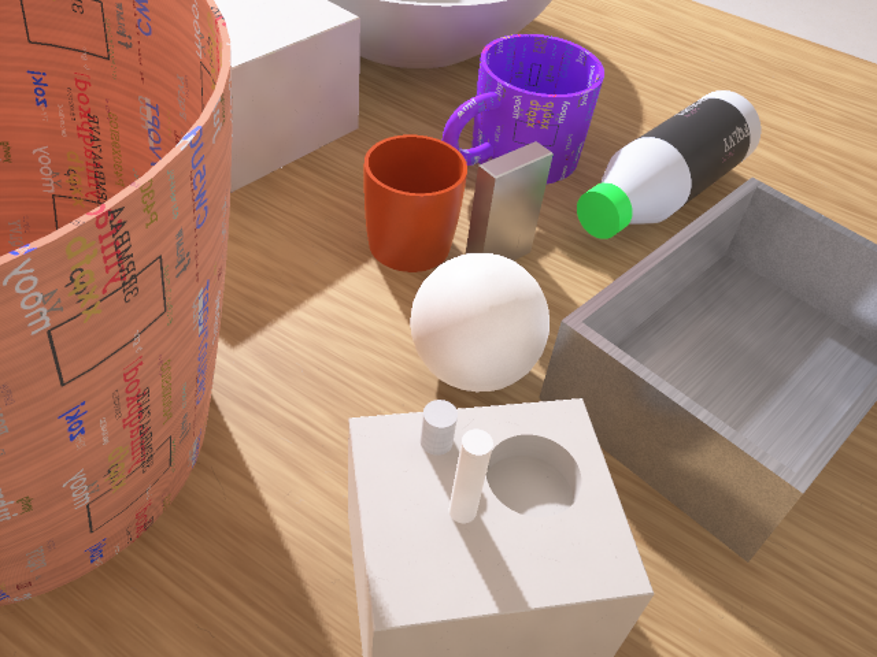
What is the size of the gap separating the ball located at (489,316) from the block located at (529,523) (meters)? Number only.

0.04

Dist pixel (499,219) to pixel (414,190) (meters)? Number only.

0.07

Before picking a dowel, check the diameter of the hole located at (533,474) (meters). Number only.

0.03

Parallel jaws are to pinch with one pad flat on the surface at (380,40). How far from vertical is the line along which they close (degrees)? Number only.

54

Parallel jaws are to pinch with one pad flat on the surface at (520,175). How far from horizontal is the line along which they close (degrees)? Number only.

1

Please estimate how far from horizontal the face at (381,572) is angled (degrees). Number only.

0

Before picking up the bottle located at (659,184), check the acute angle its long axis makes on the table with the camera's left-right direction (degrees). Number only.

46

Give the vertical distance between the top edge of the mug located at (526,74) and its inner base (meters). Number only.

0.06

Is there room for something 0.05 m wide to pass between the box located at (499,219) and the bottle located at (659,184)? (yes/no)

No

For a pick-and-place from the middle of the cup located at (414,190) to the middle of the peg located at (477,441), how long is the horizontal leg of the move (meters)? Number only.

0.22

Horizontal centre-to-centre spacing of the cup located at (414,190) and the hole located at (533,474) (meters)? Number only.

0.20

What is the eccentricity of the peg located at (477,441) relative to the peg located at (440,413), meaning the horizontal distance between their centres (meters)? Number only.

0.03

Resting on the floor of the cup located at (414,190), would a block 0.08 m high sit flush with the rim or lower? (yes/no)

No

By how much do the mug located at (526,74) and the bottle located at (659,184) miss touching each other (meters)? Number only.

0.03

